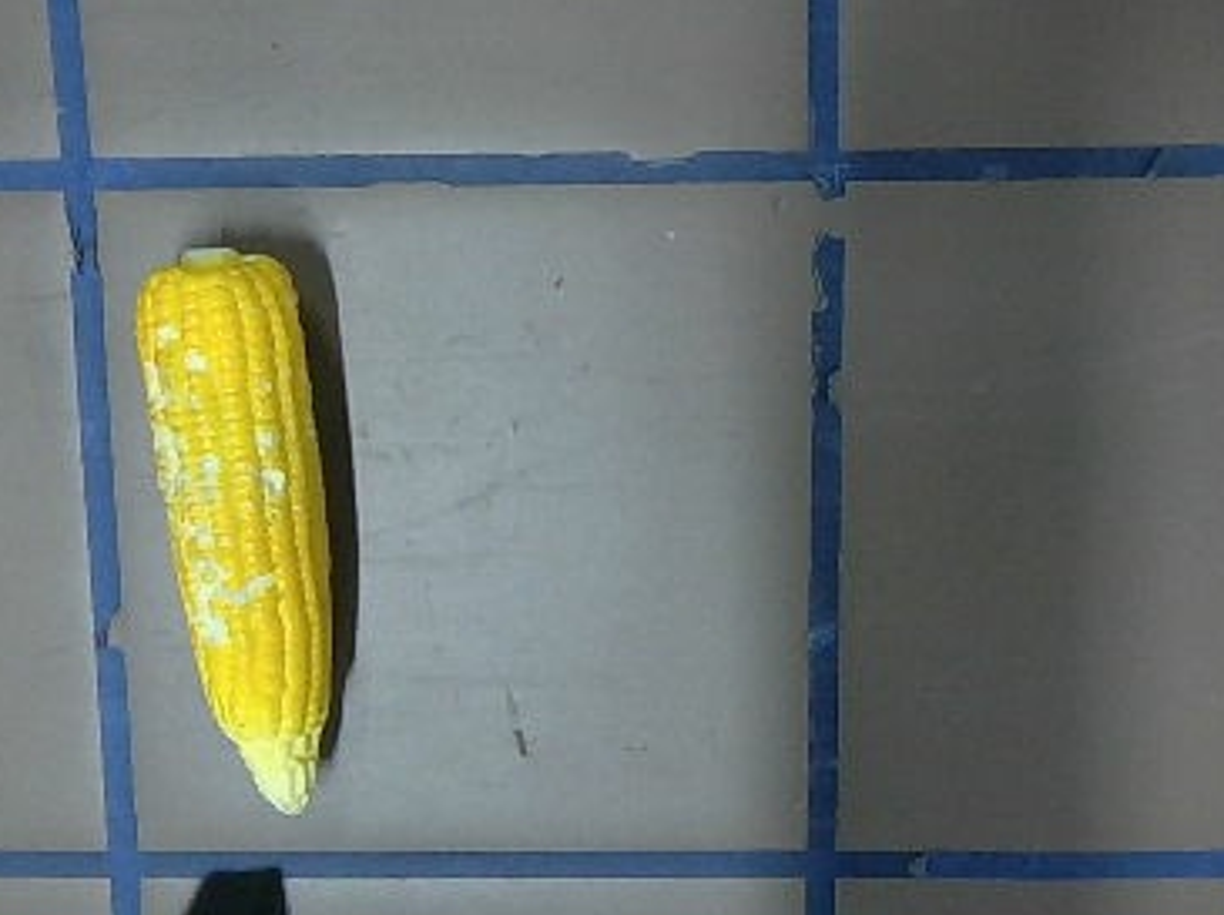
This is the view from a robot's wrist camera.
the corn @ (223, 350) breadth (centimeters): 4.5
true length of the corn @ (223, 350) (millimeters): 184
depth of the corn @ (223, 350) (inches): 18.0
